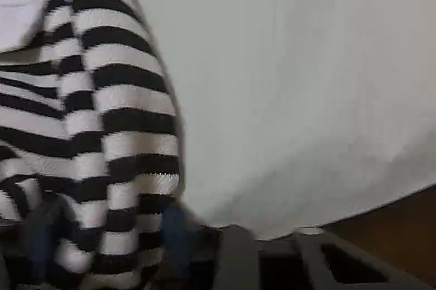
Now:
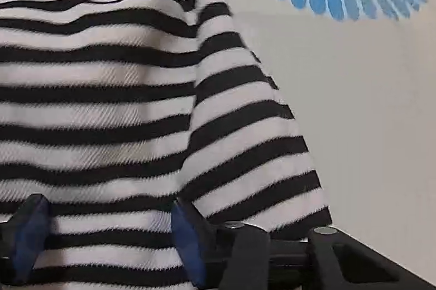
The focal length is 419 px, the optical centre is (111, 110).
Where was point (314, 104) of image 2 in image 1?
out of view
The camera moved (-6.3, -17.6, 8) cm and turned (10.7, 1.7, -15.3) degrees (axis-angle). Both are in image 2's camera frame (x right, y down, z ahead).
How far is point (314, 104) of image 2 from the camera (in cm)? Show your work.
Same point in image 1: out of view, so can't triangulate
Estimated depth ≈ 21.7 cm
